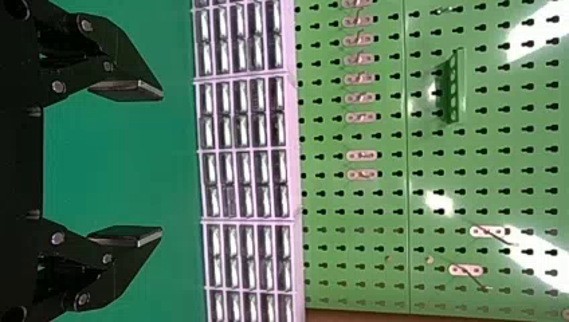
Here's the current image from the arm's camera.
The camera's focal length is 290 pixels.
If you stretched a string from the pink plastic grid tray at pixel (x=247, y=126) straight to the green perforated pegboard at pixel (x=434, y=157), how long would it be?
47.1 cm
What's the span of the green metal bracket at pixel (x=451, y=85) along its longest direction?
16.3 cm
